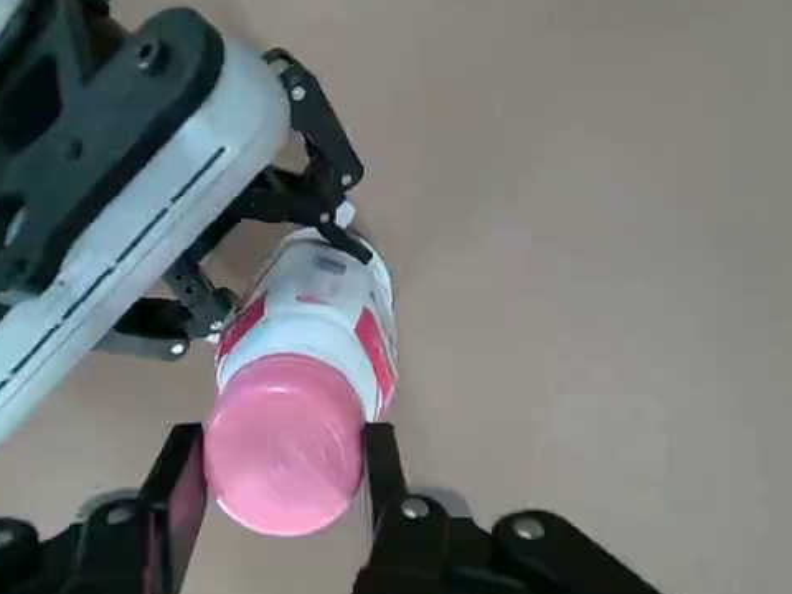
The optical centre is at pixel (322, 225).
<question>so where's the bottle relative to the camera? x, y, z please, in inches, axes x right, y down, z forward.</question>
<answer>(-0.1, 1.2, 6.1)</answer>
